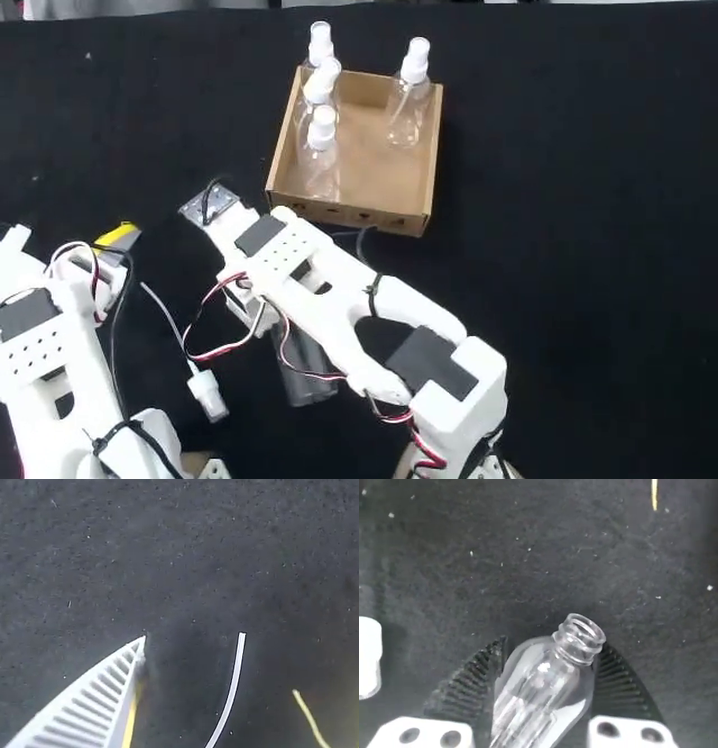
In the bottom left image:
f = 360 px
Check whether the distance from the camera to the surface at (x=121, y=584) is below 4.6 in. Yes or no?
No.
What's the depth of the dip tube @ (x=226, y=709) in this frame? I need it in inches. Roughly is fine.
7 in.
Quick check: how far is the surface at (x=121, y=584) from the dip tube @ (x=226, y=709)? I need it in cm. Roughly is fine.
8 cm.
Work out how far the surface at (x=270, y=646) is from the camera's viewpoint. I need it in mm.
188 mm.
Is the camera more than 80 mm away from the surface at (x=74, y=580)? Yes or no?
Yes.
